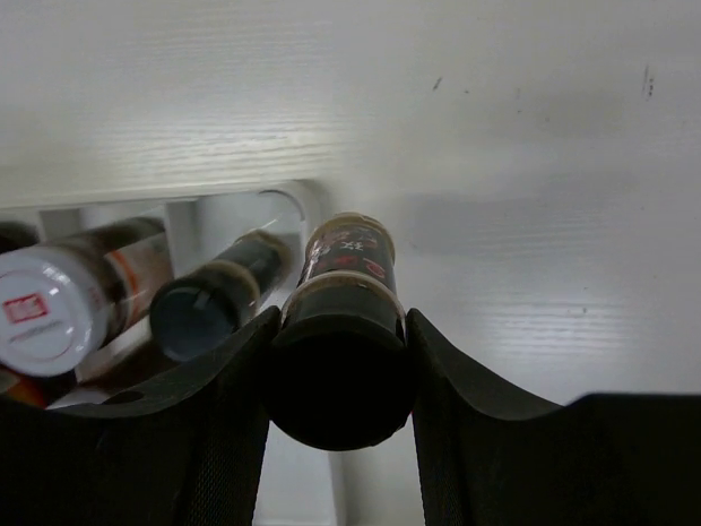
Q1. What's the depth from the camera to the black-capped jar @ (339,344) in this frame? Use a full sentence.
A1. Relative to the camera, the black-capped jar @ (339,344) sits at a depth of 4.2 inches.

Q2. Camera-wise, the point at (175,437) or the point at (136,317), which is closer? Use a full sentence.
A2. Comparing the point at (175,437) and the point at (136,317), the smaller distance from the camera belongs to the point at (175,437).

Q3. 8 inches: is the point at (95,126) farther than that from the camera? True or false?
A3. True.

